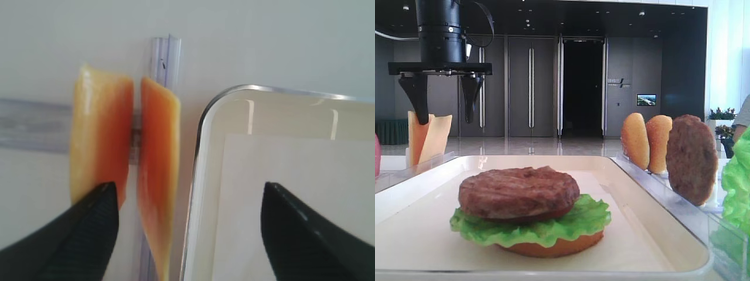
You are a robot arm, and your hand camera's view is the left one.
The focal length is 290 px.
Based on this wrist cam shot, is the outer slice located at (100, 146) left of where the TCP is now? Write 1 for yes and 0 for no. 1
How far off is the outer slice located at (100, 146) from whoever took this picture? A rough figure will do. Tell me briefly. Close to 5 in.
To aim at the outer slice located at (100, 146), must I shift up or down in what my camera sees? Tell me briefly. Up, toward the outer slice located at (100, 146).
